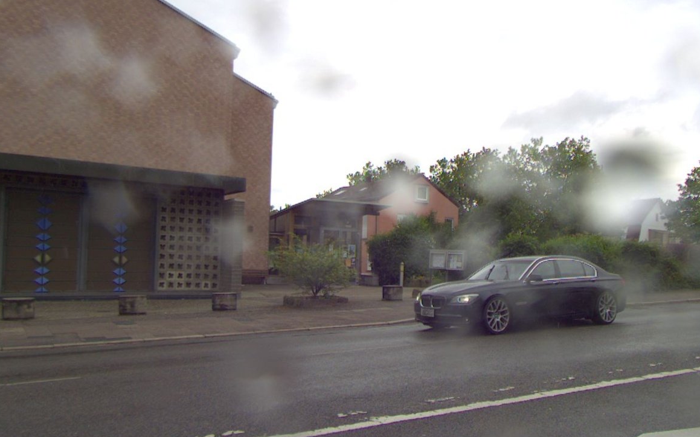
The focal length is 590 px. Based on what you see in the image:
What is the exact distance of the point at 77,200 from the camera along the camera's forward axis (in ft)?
61.4

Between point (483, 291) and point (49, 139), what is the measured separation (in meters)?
17.2

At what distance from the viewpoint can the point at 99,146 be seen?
22435 mm

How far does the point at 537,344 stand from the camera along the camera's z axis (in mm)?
8892

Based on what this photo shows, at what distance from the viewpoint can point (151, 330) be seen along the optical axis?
10880 millimetres

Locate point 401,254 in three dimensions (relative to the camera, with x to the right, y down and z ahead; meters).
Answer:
(2.60, 1.74, 29.51)

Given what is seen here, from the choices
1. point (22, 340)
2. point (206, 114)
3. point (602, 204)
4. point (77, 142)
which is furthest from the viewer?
point (602, 204)

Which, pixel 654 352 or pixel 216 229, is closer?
pixel 654 352

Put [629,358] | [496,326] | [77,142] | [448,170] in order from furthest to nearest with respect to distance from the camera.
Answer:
1. [448,170]
2. [77,142]
3. [496,326]
4. [629,358]

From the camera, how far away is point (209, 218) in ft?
68.3

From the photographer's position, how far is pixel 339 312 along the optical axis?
45.0ft

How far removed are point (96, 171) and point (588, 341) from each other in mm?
14580

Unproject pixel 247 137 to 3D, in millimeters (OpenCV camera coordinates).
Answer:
(-4815, -3649, 28333)

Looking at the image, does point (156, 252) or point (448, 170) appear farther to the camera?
point (448, 170)

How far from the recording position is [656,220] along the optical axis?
71.0 metres

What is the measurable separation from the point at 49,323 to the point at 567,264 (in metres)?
10.6

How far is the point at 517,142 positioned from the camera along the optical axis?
6786 cm

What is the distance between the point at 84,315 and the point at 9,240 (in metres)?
7.22

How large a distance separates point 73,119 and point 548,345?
19.3 meters

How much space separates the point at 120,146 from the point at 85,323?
12.6 m

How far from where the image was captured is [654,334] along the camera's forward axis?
10000 millimetres

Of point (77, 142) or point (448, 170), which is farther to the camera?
point (448, 170)

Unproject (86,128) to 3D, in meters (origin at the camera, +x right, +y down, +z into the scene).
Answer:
(-9.71, -3.17, 22.22)
